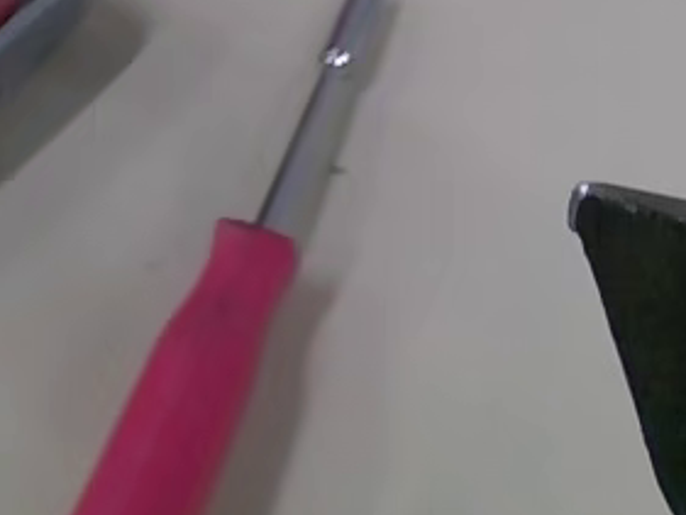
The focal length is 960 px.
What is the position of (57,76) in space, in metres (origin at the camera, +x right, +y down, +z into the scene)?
(-0.073, -0.046, 0.237)

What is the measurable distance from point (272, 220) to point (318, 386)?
40 millimetres

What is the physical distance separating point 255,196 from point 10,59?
7.1 centimetres

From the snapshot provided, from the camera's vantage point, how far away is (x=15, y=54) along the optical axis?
229 mm

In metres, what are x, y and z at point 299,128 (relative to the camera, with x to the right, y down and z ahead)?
(-0.011, -0.031, 0.235)

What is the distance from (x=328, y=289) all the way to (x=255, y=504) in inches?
1.92

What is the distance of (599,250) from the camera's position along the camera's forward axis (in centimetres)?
10.5

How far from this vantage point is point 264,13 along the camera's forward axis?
256mm

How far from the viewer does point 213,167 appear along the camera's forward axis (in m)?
0.228

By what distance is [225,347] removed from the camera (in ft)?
0.624

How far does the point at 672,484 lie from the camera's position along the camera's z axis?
0.093 metres

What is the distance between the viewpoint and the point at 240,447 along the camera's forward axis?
19.1 centimetres

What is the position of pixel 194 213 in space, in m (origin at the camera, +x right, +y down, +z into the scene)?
(-0.034, -0.010, 0.220)

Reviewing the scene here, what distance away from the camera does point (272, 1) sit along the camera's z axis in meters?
0.258

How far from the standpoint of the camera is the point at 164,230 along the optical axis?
21.8 centimetres
